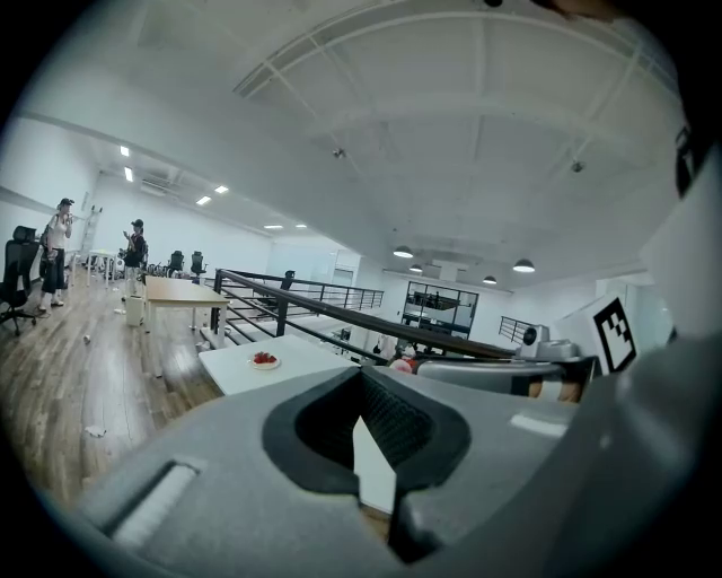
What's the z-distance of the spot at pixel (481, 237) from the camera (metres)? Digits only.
5.14
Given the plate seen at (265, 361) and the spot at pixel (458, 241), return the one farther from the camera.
spot at pixel (458, 241)
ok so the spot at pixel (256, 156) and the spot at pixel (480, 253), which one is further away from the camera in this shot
spot at pixel (480, 253)
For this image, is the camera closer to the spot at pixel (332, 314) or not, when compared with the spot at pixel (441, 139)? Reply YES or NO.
YES
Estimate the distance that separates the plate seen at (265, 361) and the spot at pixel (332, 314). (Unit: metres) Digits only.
0.53
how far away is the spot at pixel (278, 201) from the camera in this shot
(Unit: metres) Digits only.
2.68
